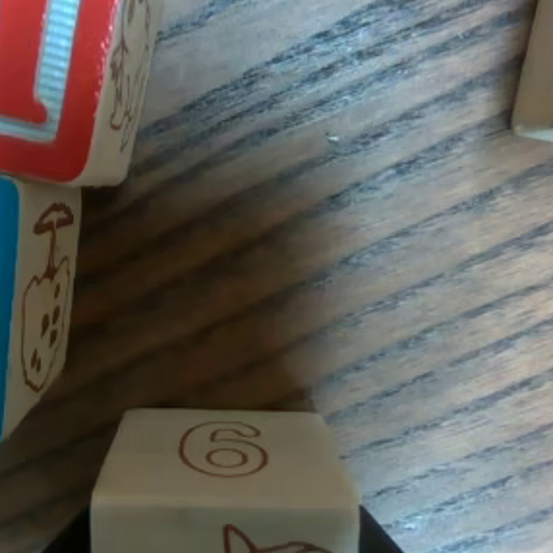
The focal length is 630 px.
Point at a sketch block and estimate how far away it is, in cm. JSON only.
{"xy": [225, 519], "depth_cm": 7.1}
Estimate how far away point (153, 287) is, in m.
0.096
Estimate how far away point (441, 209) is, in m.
0.093
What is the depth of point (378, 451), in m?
0.101
